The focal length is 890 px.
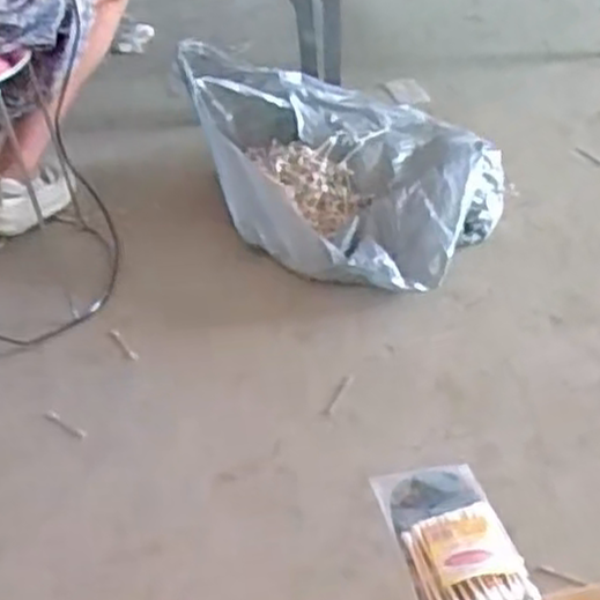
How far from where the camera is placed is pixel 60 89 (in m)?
1.409

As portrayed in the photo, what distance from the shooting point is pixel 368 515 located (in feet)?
3.694

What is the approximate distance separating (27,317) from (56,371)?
120 millimetres

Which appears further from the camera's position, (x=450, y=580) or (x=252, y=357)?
(x=252, y=357)

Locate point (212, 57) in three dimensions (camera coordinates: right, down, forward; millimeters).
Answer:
(-147, -409, 1503)

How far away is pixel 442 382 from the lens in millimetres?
1279

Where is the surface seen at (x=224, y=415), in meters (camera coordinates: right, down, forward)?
(-0.107, 0.166, 1.295)

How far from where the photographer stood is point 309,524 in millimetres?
1141

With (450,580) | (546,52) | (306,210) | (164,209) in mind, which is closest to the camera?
(450,580)

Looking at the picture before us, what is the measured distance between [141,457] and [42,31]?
588mm

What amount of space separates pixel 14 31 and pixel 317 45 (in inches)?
31.50

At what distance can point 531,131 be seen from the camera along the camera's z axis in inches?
68.26

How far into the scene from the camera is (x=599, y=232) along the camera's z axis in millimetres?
1550

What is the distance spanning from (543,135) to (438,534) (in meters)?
1.365

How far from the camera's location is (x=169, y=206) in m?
1.703

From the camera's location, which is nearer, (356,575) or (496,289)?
(356,575)

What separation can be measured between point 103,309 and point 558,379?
70.7 centimetres

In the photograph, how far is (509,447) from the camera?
1.166m

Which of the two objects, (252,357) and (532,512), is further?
(252,357)

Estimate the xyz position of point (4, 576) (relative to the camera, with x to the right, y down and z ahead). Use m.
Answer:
(-0.355, 0.332, 1.102)

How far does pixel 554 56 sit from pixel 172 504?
4.360 feet

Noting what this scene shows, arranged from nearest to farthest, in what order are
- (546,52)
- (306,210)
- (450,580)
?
(450,580), (306,210), (546,52)

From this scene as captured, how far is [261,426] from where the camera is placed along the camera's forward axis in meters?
1.265
